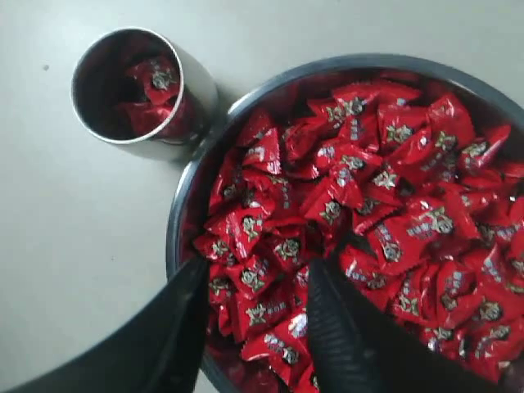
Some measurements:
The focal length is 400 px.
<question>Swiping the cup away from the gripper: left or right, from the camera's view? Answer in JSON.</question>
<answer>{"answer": "left"}</answer>
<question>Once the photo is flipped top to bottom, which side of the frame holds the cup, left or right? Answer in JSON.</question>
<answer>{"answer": "left"}</answer>
